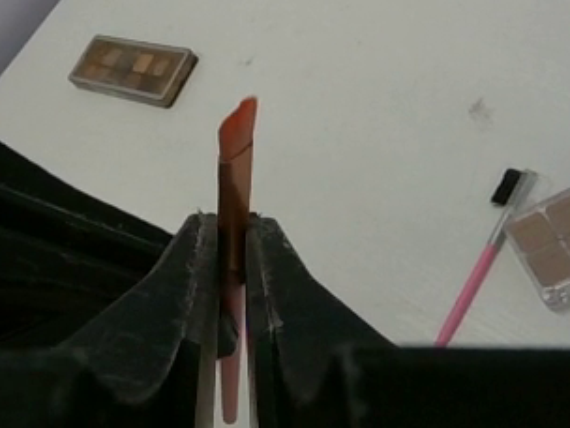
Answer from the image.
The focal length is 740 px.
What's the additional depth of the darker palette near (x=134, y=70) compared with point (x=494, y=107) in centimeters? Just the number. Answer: 16.1
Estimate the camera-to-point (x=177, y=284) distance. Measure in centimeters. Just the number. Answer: 10.6
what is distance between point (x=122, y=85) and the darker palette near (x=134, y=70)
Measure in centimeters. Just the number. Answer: 1.6
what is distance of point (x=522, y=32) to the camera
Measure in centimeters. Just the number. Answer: 46.5
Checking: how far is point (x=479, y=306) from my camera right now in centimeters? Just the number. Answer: 40.4
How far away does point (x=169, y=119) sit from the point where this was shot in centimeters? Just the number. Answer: 57.9
